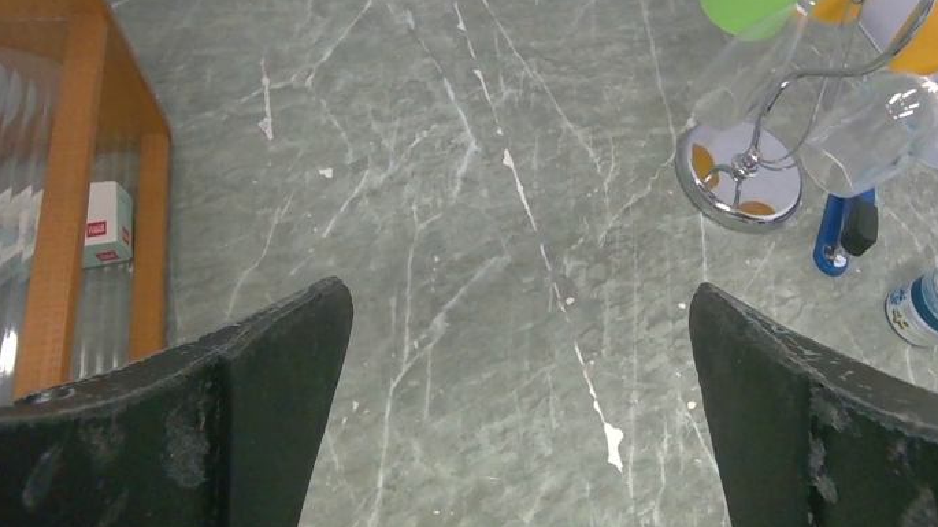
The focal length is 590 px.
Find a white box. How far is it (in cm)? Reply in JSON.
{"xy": [111, 206], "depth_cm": 44.6}
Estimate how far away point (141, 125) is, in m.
0.502
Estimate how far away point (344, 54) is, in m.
0.635
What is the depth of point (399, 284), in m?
0.521
